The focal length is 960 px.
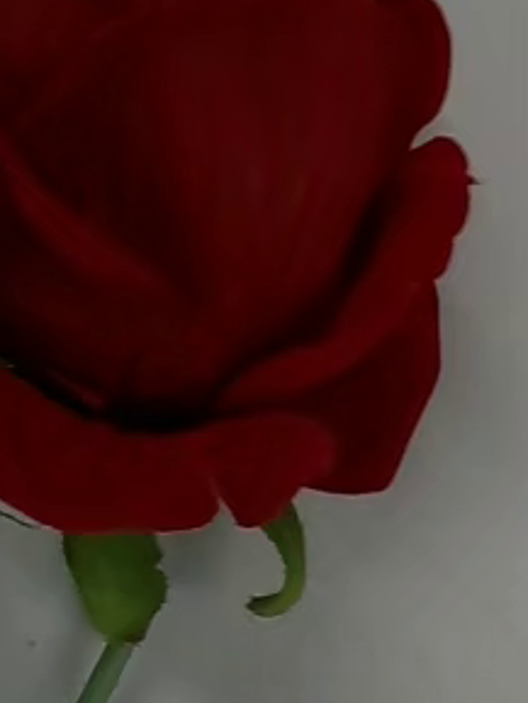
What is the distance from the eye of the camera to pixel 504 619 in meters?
0.148

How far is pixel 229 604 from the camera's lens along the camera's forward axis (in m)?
0.151

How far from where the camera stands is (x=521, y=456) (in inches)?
5.88

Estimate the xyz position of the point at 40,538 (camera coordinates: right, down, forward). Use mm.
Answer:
(-36, 30, 153)

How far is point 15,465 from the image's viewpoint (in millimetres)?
101

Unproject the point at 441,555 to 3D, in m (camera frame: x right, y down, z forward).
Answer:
(0.028, 0.033, 0.149)

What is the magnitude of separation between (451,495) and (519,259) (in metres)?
0.039

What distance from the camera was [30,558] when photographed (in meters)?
0.153

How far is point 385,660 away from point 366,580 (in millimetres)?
14

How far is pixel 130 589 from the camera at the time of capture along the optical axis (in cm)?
13.5

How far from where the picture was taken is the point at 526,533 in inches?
5.85

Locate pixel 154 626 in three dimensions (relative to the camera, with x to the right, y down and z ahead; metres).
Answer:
(-0.018, 0.044, 0.152)

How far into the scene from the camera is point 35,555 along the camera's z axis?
15.3cm

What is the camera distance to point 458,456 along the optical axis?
5.90 inches
